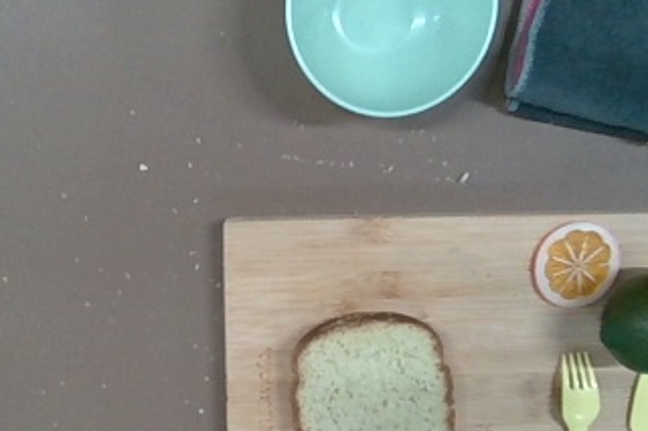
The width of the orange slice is 5.6 centimeters.
